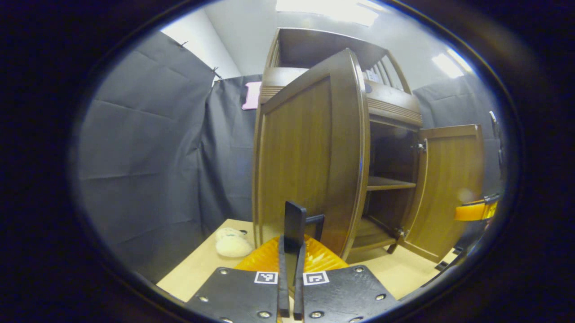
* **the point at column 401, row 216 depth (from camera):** 17 in.
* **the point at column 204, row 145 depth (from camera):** 43 in.
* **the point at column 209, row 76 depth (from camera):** 45 in.
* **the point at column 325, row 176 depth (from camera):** 7 in.
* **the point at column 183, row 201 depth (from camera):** 34 in.
